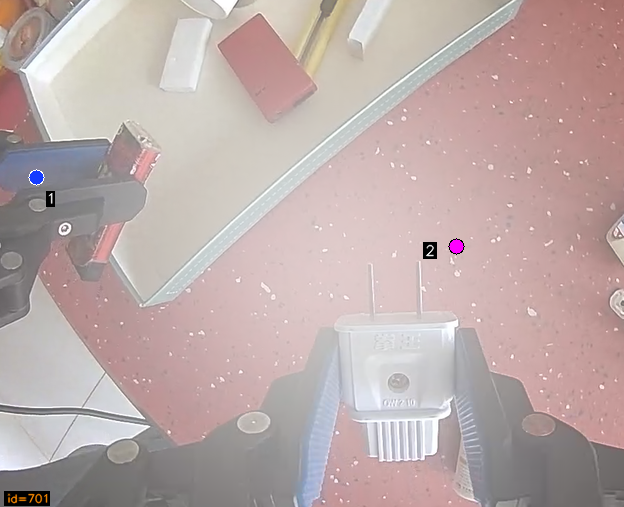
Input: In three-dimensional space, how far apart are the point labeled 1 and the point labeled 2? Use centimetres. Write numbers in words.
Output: Twenty-two centimetres.
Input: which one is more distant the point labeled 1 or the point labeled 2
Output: The point labeled 2.
